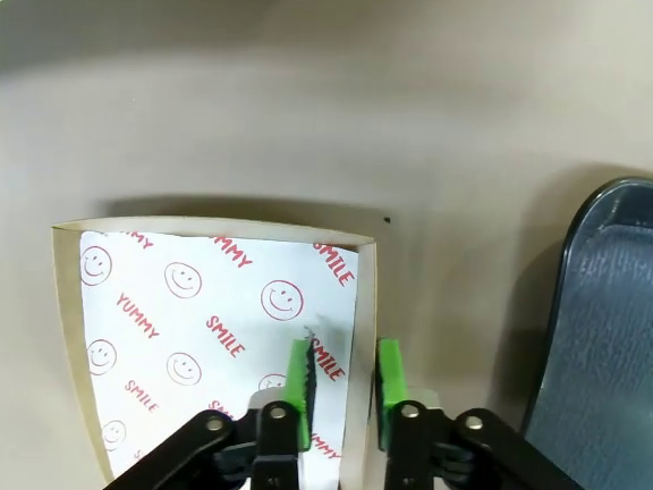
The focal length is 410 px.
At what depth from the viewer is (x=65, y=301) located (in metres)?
0.15

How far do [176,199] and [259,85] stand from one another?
5.9 cm

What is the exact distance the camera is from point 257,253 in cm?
15.9

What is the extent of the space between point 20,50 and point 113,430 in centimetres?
21.0

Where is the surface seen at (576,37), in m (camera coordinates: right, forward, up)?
(0.103, 0.133, 0.087)

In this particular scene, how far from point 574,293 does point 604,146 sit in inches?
2.48

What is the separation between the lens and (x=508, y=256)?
0.506 feet

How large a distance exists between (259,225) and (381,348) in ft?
0.21

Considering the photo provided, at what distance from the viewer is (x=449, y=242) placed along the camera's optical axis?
0.16 meters

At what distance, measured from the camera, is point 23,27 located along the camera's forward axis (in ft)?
0.53

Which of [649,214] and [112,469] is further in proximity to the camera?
[112,469]

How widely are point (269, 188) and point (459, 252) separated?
0.08m

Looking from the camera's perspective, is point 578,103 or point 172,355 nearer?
point 578,103

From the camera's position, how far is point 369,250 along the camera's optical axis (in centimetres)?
15.1

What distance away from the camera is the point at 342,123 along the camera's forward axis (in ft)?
0.50

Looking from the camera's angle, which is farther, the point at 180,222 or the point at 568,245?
the point at 180,222

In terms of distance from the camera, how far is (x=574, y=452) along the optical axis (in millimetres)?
160

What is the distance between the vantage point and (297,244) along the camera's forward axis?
15.6cm

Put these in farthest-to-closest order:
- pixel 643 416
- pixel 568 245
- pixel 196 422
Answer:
1. pixel 643 416
2. pixel 568 245
3. pixel 196 422

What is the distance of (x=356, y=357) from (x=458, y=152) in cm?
9.1

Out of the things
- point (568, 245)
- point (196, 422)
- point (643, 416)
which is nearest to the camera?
point (196, 422)

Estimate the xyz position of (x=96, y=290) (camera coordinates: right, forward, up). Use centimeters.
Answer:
(-10.2, 16.3, -2.0)

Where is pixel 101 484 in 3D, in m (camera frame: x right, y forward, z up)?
(-0.152, 0.213, -0.159)
